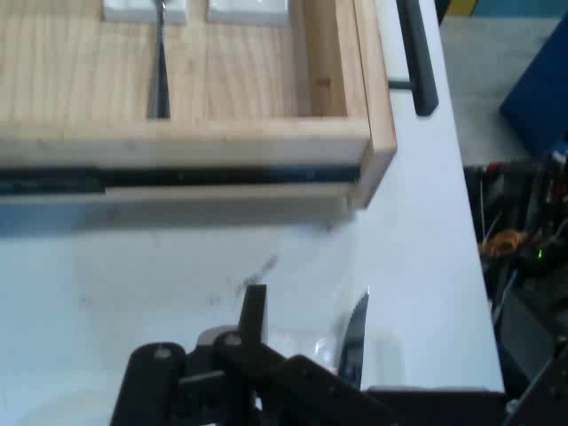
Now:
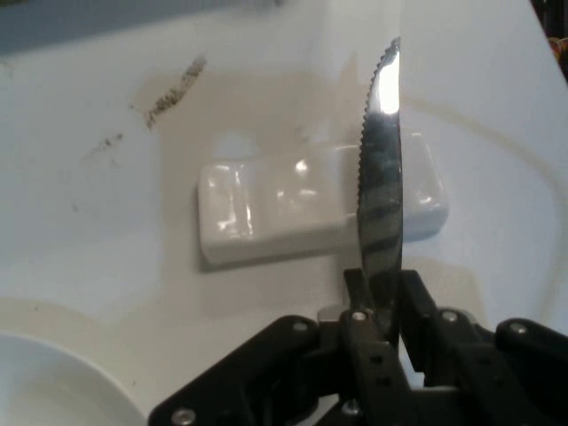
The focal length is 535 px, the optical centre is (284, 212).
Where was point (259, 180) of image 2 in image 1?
[299, 353]
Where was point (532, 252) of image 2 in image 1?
out of view
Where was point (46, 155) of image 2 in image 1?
[173, 303]
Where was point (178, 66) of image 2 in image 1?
[261, 259]
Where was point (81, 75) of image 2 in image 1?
[201, 253]
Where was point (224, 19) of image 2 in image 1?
[294, 234]
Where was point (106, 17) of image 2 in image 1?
[222, 216]
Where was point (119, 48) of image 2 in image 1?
[227, 239]
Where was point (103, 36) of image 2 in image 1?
[218, 229]
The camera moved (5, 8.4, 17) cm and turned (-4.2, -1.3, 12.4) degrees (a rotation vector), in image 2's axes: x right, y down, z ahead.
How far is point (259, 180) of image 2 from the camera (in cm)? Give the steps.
Same point in image 1: (299, 353)
Lens distortion: small
With the camera's turn undone = (299, 353) rotated by (4.2, 1.3, -12.4) degrees = (336, 305)
Disparity in y = 305 - 180 = 125 px
Pixels from centre = 305 - 212 = 93 px
Depth = (focal length × move down - pixels from centre × move ahead) / disparity = (535 × 8.4 - 93 × 17) / 125 = (4494 - 1581) / 125 = 2913 / 125 = 23.3 cm
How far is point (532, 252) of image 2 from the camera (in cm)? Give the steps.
Same point in image 1: out of view, so can't triangulate
Depth ≈ 23.7 cm
